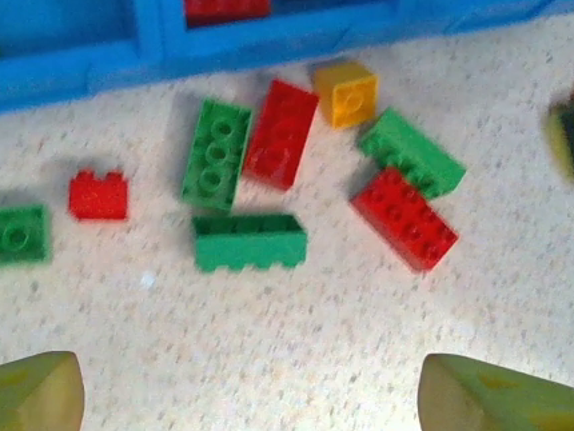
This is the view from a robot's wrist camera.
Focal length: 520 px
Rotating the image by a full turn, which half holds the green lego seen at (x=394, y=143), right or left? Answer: right
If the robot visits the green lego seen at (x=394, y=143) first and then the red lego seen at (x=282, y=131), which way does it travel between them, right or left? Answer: left
